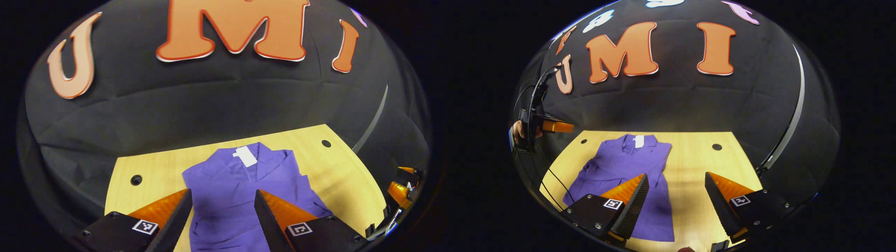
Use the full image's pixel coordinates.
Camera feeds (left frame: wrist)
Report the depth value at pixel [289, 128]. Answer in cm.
62.1
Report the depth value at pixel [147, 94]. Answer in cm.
33.8
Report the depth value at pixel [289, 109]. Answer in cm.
50.9
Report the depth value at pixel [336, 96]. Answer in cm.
44.1
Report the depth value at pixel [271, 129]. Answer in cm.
59.6
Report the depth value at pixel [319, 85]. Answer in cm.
38.8
